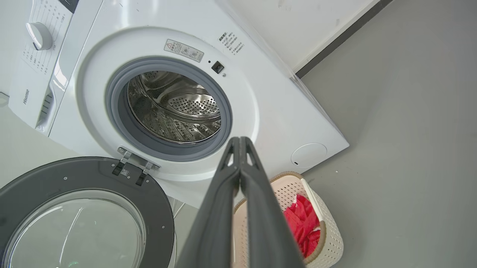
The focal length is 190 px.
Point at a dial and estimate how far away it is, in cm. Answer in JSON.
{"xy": [39, 35], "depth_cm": 36.4}
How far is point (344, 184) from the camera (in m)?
0.552
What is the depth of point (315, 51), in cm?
95.5
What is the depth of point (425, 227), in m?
0.370
